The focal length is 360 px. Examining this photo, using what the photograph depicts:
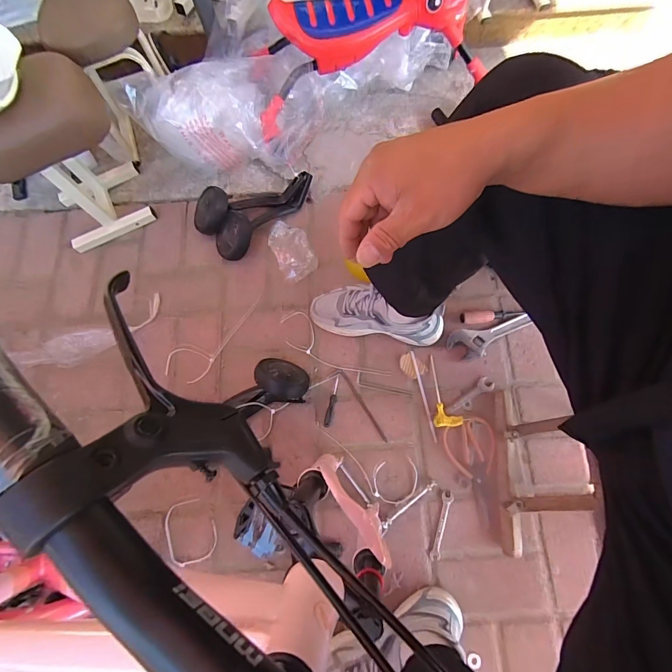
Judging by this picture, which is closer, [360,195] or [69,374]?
[360,195]

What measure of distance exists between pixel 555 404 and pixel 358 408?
395 mm

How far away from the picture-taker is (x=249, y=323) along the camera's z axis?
0.787m

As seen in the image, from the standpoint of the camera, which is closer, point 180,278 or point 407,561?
point 407,561

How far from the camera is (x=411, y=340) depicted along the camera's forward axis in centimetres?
75.3

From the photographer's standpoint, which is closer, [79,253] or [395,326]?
[395,326]

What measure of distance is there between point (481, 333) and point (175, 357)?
0.650m

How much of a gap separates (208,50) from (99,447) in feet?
3.488

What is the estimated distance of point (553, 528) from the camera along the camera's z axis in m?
0.669

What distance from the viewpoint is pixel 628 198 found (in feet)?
0.986

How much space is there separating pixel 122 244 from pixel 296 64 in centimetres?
56.6

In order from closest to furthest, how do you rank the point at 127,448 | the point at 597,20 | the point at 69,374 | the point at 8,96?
the point at 127,448
the point at 8,96
the point at 69,374
the point at 597,20

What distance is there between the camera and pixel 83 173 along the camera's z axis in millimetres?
802

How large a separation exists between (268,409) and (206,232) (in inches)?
16.69

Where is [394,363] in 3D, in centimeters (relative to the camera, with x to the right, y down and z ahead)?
(12.2, 5.8, 76.2)

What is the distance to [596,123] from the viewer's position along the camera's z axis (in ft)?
0.864

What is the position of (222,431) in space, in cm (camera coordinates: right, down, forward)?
(-5.1, 4.3, 16.3)

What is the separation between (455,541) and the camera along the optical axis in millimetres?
666

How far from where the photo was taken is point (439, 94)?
0.975m

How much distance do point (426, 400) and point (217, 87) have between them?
2.464ft

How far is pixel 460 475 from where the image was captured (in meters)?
0.699

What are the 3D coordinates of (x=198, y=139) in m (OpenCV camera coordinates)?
(-0.289, -0.413, 0.762)

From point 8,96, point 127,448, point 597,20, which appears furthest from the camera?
point 597,20
